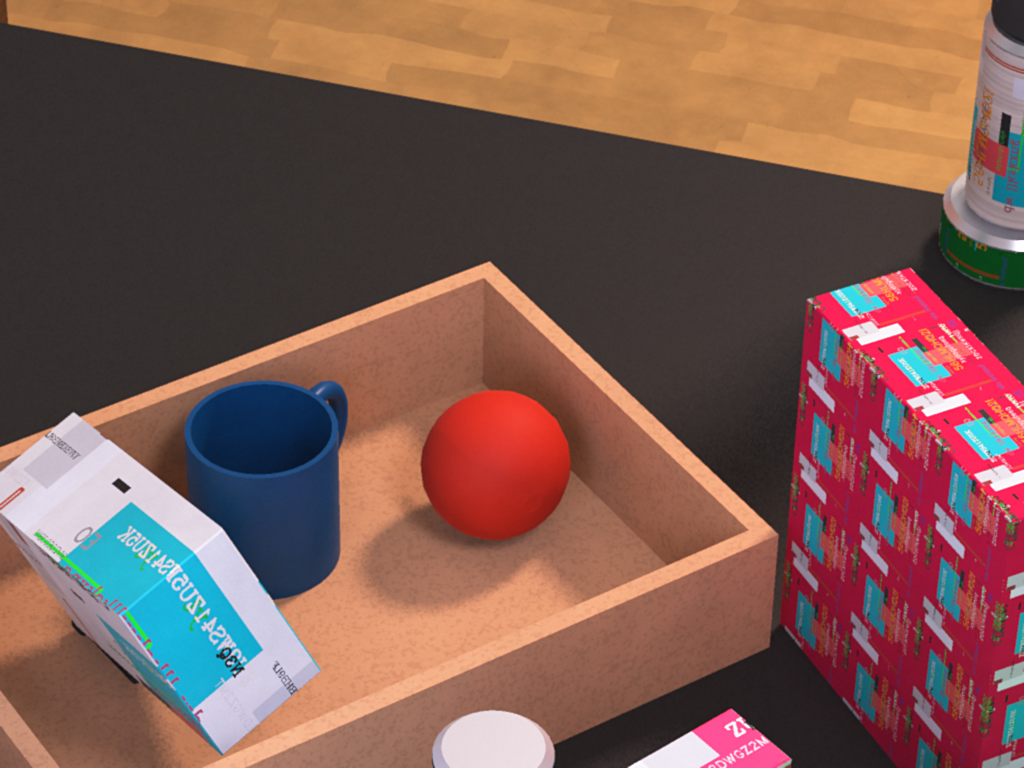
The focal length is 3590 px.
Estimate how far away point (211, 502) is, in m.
1.787
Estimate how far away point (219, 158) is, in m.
2.119
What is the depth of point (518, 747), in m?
1.553
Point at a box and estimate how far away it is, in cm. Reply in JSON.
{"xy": [152, 582], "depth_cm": 160.8}
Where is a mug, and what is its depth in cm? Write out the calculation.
Position in the image: (274, 506)
Opposite edges: (188, 488), (338, 491)
Size in the image = √((338 - 188)² + (491 - 488)²) = 150 px
True size ≈ 7.5 cm
Distance from the camera = focal length · true size / size in the image = 3590 · 7.5 / 150 = 179.5 cm
